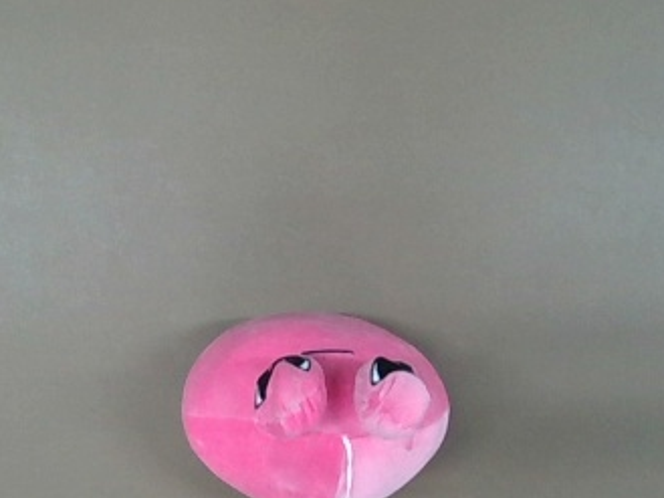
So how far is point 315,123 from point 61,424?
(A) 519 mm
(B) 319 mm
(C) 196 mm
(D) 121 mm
(B) 319 mm
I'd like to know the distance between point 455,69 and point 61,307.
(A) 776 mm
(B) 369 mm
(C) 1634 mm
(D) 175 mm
(B) 369 mm
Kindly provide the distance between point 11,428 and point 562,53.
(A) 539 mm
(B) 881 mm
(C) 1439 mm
(A) 539 mm
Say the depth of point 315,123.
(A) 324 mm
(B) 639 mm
(B) 639 mm
